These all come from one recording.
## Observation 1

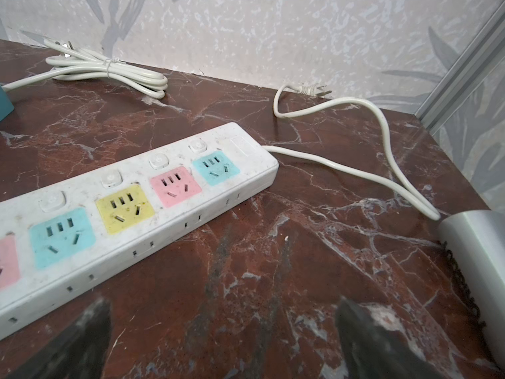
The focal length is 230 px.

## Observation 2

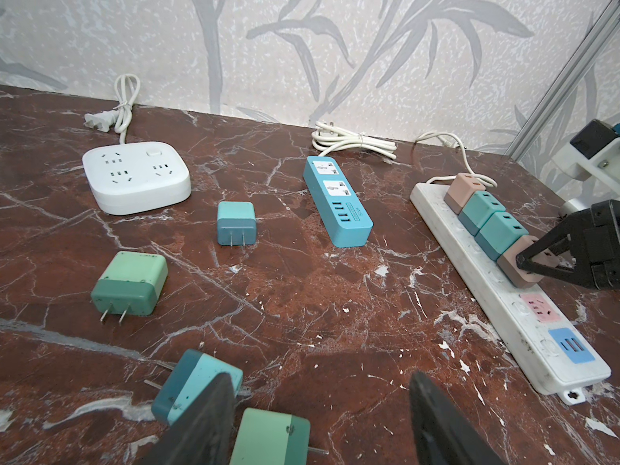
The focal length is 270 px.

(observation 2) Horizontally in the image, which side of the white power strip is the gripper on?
Left.
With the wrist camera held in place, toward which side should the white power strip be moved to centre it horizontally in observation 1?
Right.
